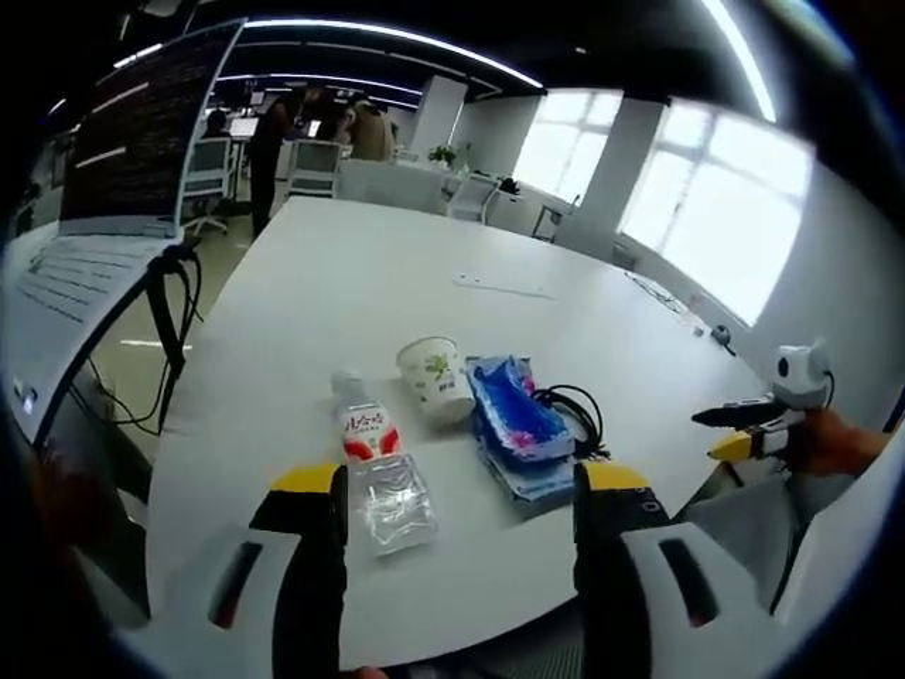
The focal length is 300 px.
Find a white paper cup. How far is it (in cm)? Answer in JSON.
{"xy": [431, 367], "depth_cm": 30.6}
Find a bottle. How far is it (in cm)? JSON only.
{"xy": [369, 432], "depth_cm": 21.9}
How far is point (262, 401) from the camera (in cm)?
25.8
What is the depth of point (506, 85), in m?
3.928
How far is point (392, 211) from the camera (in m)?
0.996
